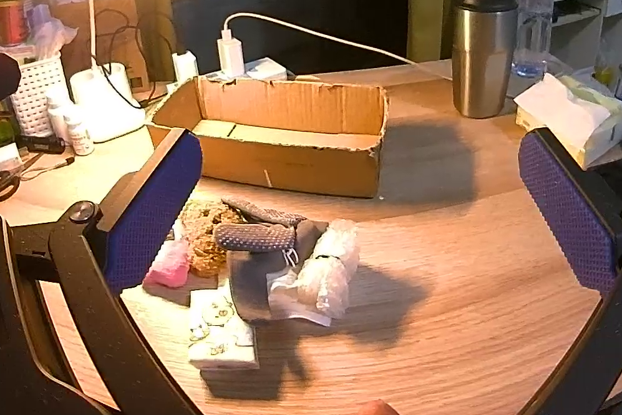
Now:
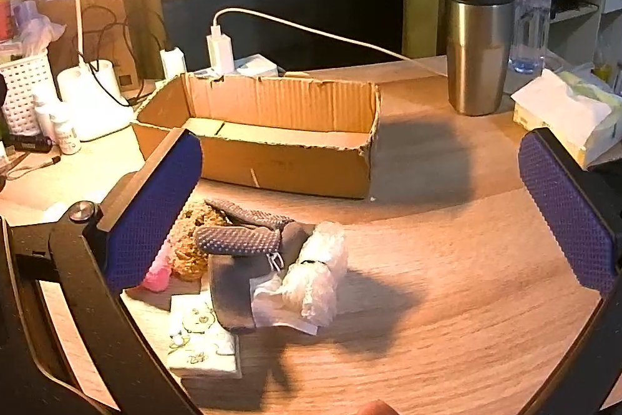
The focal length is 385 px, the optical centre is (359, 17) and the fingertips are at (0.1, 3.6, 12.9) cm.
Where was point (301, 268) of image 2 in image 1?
[316, 263]
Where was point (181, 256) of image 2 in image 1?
[200, 253]
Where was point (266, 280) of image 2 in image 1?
[282, 275]
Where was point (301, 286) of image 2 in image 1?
[316, 280]
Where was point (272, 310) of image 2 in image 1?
[288, 303]
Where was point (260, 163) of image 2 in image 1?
[273, 163]
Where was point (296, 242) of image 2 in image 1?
[310, 238]
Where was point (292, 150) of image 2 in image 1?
[305, 151]
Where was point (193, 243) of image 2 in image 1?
[211, 240]
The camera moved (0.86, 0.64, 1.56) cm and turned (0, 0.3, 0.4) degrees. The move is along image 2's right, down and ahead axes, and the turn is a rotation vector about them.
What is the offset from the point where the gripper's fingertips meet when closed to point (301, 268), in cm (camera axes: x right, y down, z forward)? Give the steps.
Same point in image 1: (316, 263)
Lens distortion: too large to triangulate
Depth ≈ 22.2 cm
Right of the camera ≈ -3.9 cm
Down from the camera ≈ 17.3 cm
From the fingertips = (right, down, depth) - fingertips = (-3.9, 17.3, 22.2) - (0.1, 3.6, 12.9) = (-4.0, 13.7, 9.3) cm
If I closed now, would that point be between the fingertips? no
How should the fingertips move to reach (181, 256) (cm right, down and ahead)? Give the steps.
Same point in image 1: (200, 253)
Lens distortion: too large to triangulate
Depth ≈ 23.2 cm
Right of the camera ≈ -13.7 cm
Down from the camera ≈ 18.5 cm
From the fingertips = (right, down, depth) - fingertips = (-13.7, 18.5, 23.2) - (0.1, 3.6, 12.9) = (-13.8, 14.9, 10.3) cm
If I closed now, would that point be between the fingertips? no
